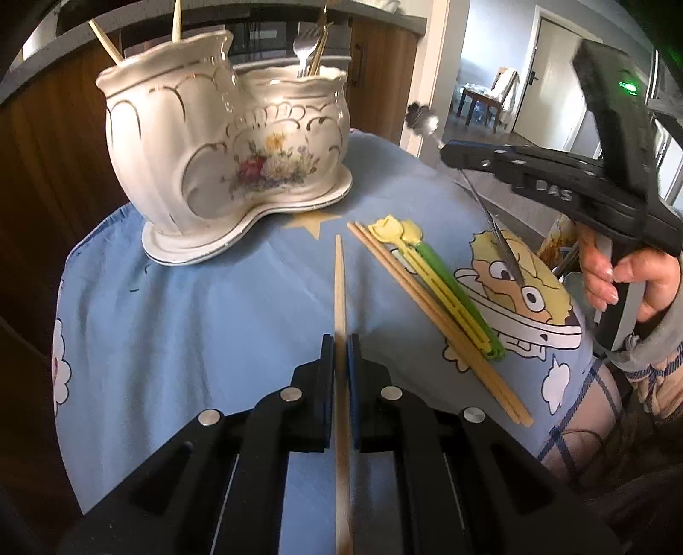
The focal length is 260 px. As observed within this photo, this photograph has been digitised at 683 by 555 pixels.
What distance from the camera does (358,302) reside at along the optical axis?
0.548 ft

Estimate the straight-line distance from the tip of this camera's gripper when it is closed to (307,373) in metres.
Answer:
0.041

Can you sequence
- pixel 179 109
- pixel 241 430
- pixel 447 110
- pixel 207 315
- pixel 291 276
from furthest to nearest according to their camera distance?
pixel 447 110 > pixel 291 276 > pixel 207 315 > pixel 179 109 > pixel 241 430

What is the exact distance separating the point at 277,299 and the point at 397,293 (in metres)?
0.079

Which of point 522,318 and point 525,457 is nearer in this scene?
point 525,457

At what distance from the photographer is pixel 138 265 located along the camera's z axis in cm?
16.3

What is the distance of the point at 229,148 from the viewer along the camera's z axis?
0.405 feet

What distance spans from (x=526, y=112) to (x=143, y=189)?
400.2cm

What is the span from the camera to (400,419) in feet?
0.214

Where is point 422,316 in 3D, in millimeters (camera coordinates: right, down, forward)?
(55, 23, 163)

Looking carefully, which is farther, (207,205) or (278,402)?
(207,205)

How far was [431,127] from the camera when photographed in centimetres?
16.5

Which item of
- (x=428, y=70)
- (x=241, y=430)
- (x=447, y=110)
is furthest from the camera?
(x=447, y=110)

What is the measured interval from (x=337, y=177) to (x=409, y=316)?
0.131 metres

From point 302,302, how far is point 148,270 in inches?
4.91

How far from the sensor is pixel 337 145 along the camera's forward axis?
165 millimetres

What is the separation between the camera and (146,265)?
6.51 inches

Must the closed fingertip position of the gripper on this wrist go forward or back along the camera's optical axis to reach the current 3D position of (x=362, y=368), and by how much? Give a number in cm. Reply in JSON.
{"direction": "back", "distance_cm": 3.7}

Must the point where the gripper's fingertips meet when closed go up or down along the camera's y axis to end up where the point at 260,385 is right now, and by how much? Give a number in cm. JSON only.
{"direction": "down", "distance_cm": 2.1}

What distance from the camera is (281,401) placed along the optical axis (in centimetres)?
7.3

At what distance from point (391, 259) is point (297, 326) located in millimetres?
85

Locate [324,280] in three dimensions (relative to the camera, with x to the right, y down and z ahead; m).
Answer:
(-0.009, 0.000, 0.176)

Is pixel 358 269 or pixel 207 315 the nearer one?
pixel 207 315

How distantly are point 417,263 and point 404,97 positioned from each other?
105.7 centimetres

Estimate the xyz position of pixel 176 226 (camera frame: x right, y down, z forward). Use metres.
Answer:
(-0.103, -0.034, 0.143)

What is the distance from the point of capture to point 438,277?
17.6 cm

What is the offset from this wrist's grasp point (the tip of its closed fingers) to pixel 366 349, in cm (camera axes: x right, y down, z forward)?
(1.7, 0.5, 1.6)
